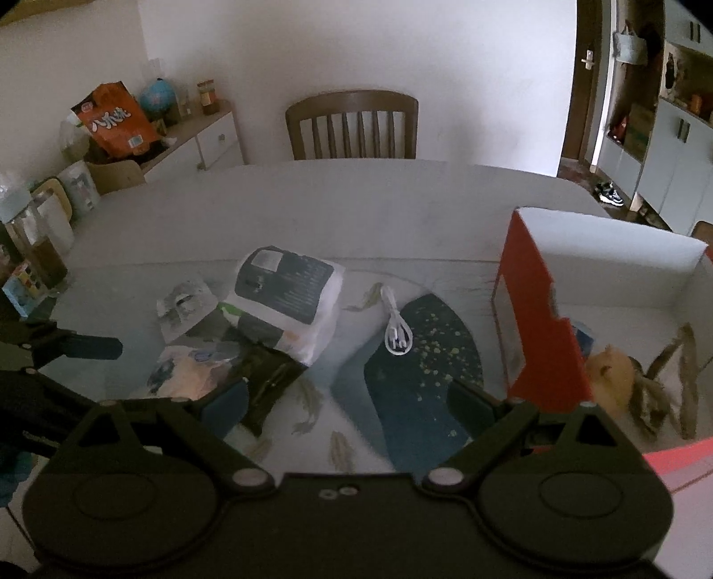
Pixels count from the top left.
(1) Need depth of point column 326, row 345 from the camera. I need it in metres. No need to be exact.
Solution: 0.29
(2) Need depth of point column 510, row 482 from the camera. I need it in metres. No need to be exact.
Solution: 0.05
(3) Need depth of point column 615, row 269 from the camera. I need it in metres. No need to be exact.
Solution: 0.26
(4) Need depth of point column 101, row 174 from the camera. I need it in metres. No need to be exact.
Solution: 0.62
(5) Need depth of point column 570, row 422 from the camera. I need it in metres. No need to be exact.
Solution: 0.07
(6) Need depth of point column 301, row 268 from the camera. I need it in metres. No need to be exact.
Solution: 0.29
